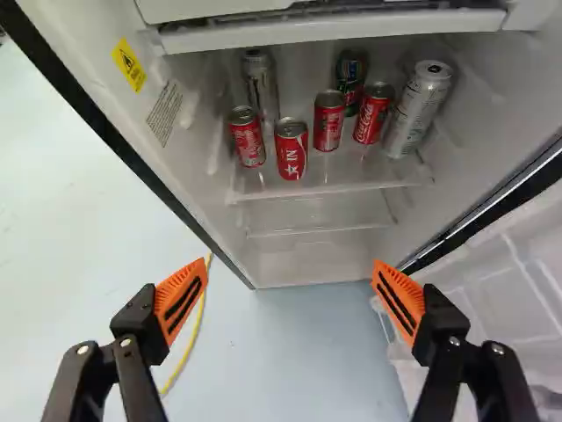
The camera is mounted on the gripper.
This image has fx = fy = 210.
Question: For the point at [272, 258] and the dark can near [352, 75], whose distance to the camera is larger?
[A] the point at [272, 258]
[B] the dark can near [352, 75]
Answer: A

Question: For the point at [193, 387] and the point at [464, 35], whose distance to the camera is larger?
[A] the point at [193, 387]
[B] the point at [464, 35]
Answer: A

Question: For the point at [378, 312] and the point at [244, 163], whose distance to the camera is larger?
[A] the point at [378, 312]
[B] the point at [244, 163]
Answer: A

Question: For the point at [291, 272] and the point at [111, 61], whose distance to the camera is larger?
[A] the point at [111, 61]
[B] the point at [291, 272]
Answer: B

